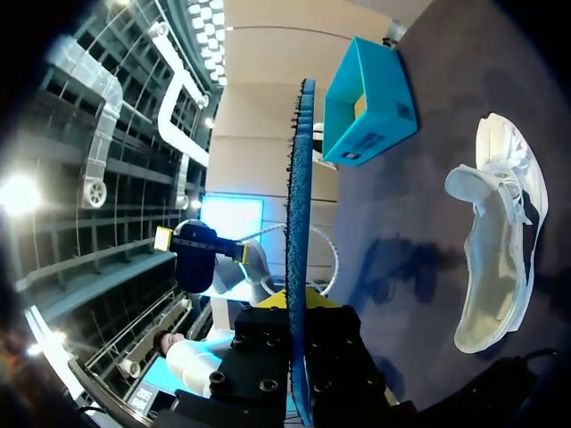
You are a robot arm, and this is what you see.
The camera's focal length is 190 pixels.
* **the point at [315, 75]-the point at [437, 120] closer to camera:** point at [437, 120]
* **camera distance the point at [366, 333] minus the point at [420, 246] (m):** 0.16
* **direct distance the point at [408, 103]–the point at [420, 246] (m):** 0.33
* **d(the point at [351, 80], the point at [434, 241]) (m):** 0.59
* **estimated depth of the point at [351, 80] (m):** 0.52
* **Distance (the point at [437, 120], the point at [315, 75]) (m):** 2.12
